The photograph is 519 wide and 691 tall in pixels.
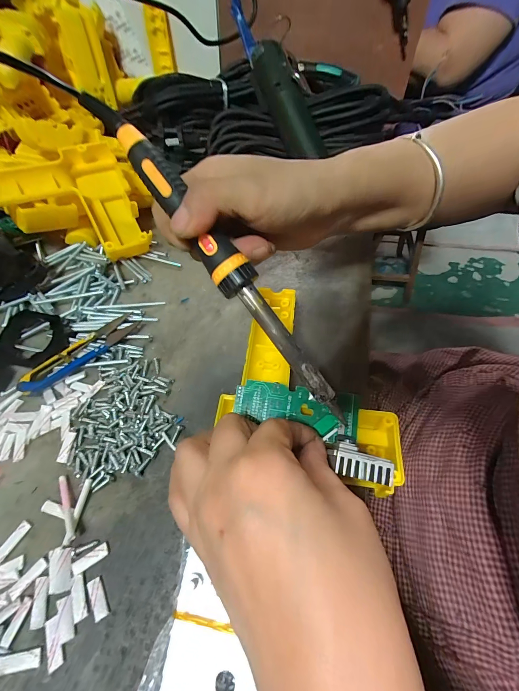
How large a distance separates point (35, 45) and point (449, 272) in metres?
1.629

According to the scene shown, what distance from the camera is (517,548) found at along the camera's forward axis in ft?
0.735

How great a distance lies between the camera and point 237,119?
37.5cm

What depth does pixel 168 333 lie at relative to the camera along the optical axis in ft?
0.907

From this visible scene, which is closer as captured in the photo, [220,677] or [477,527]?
[220,677]

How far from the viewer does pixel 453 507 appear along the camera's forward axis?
0.266 meters

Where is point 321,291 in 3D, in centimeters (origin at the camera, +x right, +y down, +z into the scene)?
(6.2, -5.4, 30.4)

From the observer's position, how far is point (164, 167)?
0.588 ft

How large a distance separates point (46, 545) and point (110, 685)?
78mm

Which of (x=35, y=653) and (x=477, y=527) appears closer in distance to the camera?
(x=35, y=653)

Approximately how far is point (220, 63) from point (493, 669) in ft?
2.395

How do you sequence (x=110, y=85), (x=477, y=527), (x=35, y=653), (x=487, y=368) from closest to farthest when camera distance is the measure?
1. (x=35, y=653)
2. (x=477, y=527)
3. (x=487, y=368)
4. (x=110, y=85)

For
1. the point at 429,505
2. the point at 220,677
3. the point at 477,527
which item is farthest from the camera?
the point at 429,505

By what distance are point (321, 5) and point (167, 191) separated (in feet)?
1.490

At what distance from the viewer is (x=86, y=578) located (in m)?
0.174

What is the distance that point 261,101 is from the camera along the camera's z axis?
379 millimetres

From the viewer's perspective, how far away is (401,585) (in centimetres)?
28.9

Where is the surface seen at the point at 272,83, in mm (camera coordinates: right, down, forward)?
(15, -300, 351)

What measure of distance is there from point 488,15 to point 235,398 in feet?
3.201

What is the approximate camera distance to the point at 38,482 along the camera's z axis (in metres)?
0.206

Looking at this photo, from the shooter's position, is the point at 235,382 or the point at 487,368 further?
the point at 487,368

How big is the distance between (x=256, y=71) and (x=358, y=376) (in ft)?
1.240

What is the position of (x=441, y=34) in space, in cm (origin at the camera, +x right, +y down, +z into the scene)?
(37.6, -64.3, 63.6)
